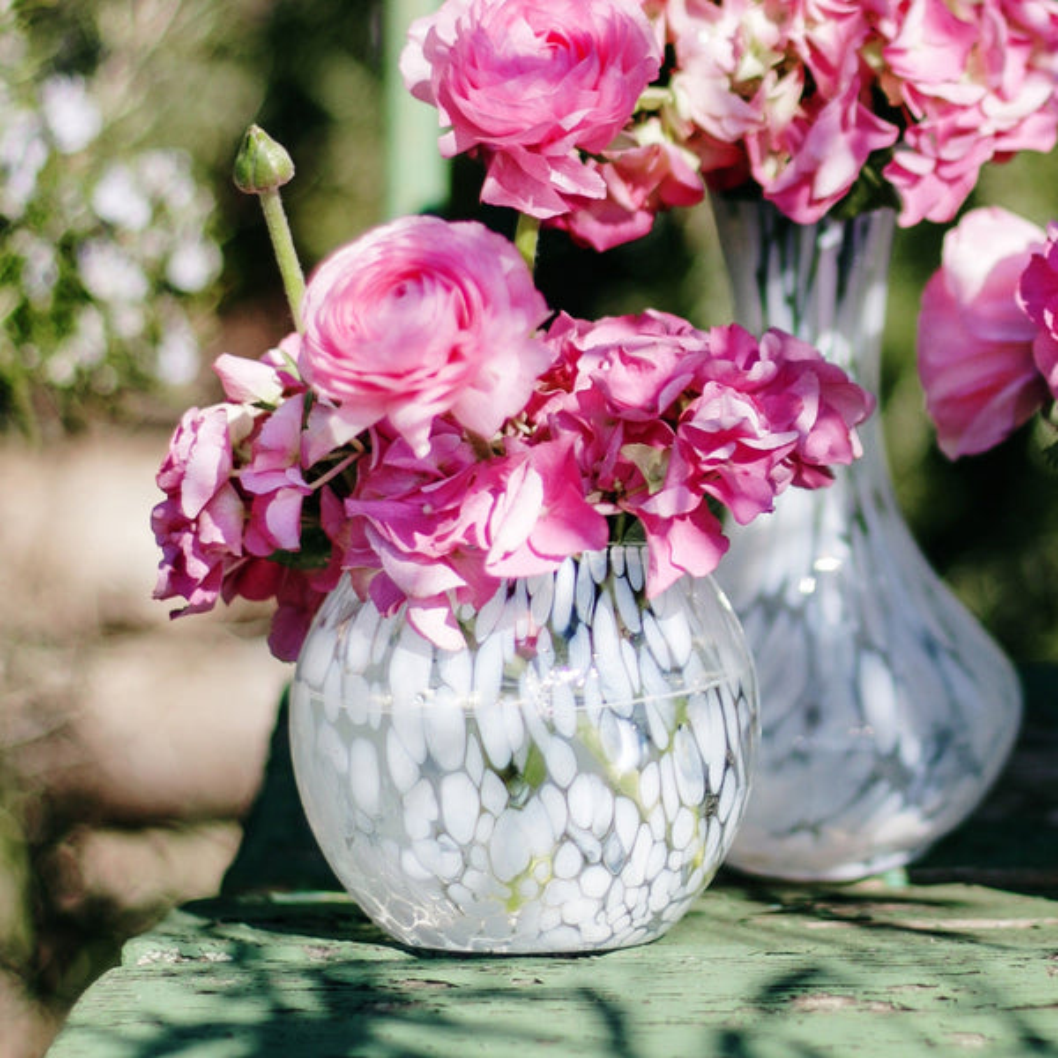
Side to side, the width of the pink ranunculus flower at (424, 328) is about 6.3cm.
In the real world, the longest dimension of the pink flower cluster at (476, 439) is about 19.6cm.
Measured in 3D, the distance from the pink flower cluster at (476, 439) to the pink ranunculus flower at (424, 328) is 5.0cm.
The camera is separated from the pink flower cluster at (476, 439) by 56.6cm.
